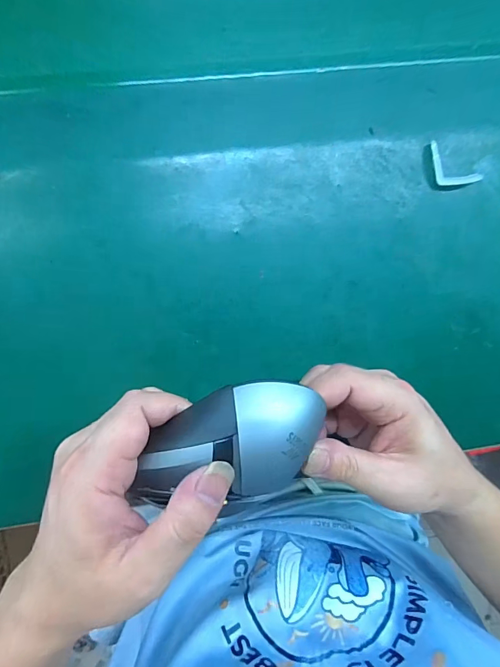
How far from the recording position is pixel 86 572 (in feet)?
0.592

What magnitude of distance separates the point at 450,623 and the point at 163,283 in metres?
0.300

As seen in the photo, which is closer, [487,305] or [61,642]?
[61,642]

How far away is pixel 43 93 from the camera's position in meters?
0.273

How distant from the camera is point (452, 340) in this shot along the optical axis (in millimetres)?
315

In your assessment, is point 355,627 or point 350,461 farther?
point 355,627

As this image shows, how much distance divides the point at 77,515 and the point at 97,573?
0.027m

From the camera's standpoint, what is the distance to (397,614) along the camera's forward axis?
266 millimetres

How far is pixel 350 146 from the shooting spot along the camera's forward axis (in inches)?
11.57

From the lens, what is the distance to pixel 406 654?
0.241 meters

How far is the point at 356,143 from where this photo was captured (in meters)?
0.294

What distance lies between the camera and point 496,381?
12.69 inches

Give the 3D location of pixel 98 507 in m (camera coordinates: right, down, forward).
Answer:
(-0.070, 0.080, 0.183)

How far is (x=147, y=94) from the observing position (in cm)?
27.7

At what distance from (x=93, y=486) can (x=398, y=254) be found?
258 mm

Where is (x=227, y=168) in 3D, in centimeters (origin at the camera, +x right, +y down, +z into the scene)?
(-1.6, -11.9, 28.7)

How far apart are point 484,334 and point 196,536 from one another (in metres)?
0.269

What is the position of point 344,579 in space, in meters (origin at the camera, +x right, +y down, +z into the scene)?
(0.068, 0.178, 0.288)

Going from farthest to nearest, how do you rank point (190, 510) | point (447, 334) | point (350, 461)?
point (447, 334) → point (350, 461) → point (190, 510)

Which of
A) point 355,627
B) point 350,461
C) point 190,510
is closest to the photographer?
point 190,510

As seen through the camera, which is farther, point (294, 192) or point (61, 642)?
point (294, 192)

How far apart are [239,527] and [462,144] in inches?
14.30

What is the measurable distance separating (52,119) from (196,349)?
186mm
